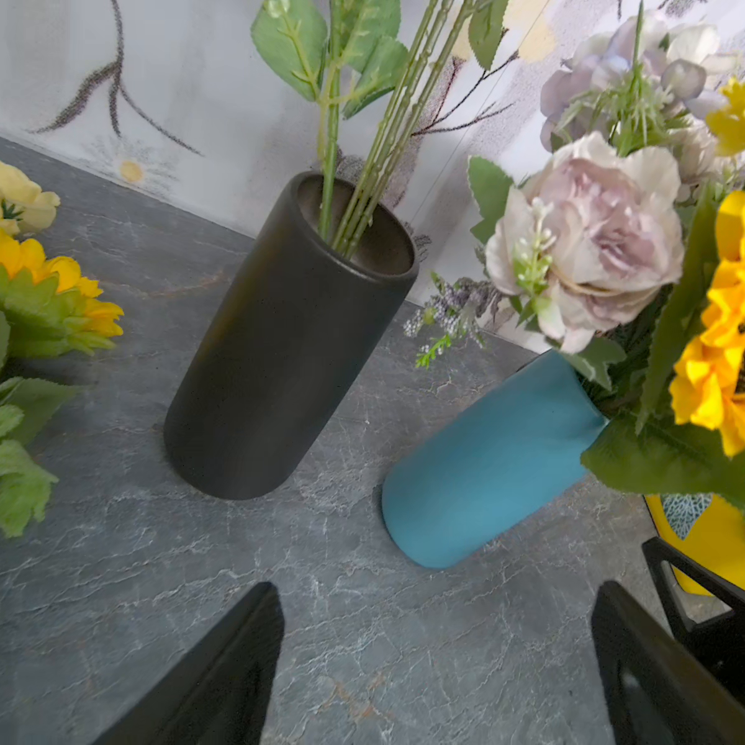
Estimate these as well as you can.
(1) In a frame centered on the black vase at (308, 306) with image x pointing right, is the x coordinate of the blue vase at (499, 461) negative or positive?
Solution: positive
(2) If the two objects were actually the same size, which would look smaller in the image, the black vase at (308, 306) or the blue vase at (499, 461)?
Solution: the blue vase
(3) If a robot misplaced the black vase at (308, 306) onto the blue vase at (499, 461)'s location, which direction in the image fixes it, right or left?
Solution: left
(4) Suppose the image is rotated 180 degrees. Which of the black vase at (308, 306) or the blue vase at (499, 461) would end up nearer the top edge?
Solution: the blue vase
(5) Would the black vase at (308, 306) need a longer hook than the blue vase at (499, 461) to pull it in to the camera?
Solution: no
